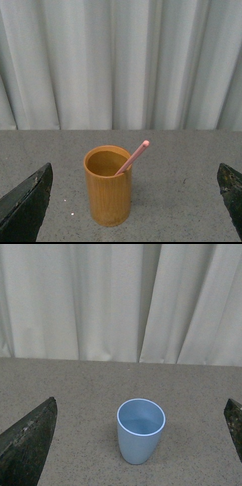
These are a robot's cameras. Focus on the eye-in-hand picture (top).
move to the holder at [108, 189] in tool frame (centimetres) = 2 left / 18 down / 15 forward
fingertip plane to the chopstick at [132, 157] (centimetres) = 14
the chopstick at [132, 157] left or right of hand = right
